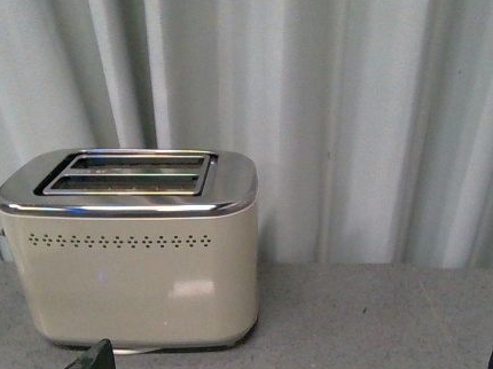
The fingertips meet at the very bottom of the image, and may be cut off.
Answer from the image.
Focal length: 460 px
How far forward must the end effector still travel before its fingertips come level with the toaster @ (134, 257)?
28.7 cm
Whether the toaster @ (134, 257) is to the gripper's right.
no
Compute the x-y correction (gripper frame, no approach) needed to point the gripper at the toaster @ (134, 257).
12.1 cm to the left / 14.9 cm down
